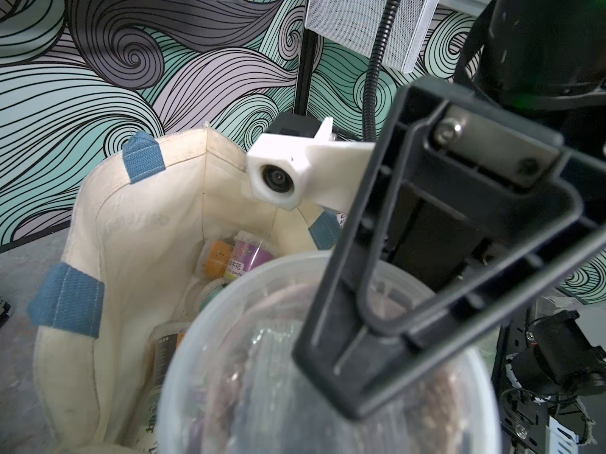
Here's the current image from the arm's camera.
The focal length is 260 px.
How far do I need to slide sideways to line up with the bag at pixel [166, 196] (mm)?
182 mm to the left.
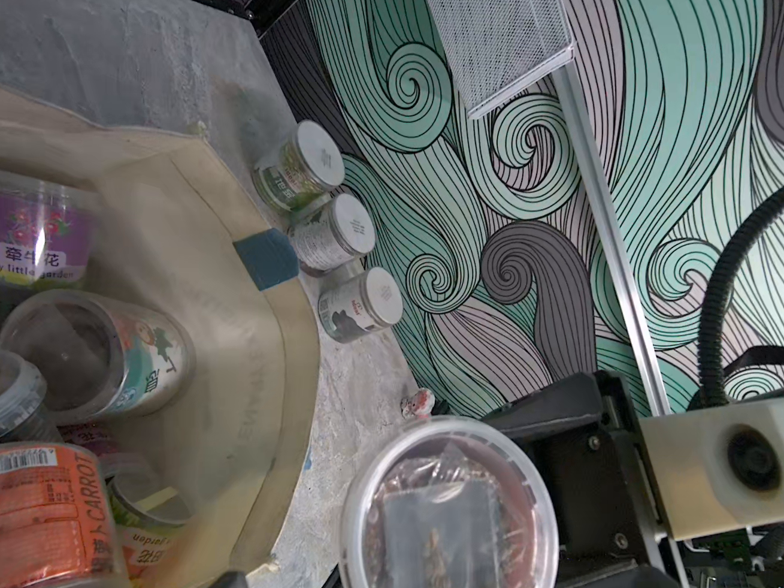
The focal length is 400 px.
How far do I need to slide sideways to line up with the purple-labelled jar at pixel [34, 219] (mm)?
259 mm to the left.
